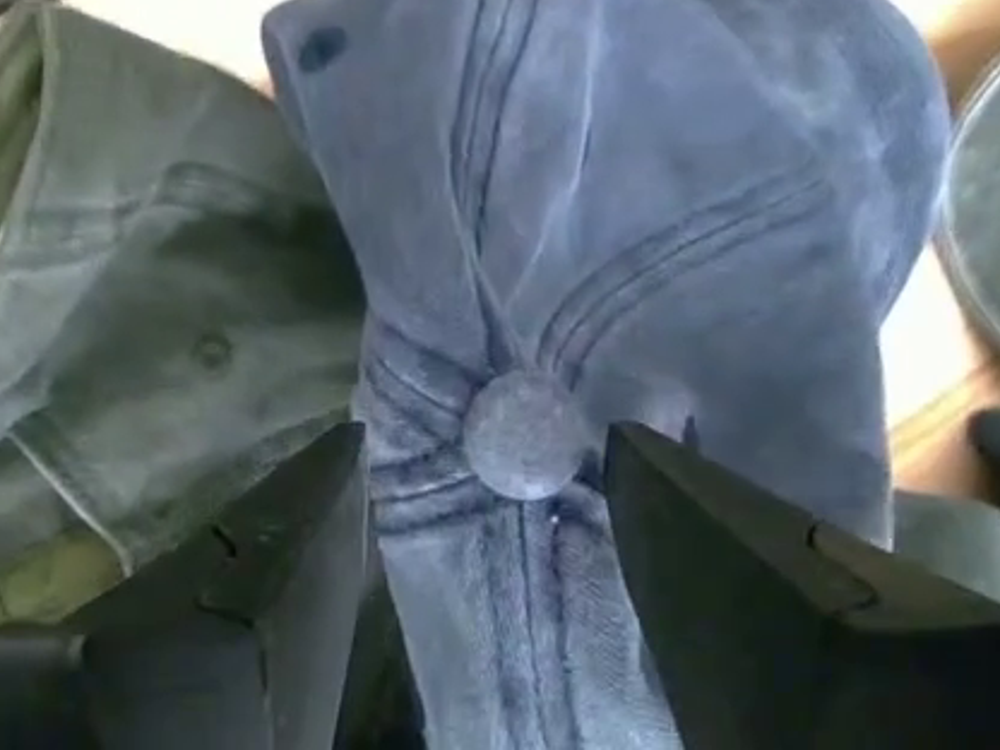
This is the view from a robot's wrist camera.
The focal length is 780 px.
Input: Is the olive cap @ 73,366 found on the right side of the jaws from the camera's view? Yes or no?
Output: No.
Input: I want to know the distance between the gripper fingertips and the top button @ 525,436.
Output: 0.012 meters.
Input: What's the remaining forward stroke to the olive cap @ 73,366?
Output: 0.056 meters.
